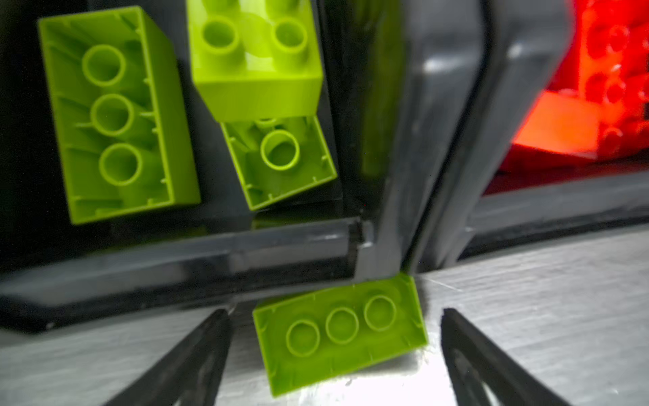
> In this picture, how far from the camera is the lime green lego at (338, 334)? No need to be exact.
90 millimetres from the camera.
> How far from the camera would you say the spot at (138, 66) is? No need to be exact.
Close to 82 millimetres.
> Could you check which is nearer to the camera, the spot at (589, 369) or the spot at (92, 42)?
It looks like the spot at (92, 42) is nearer.
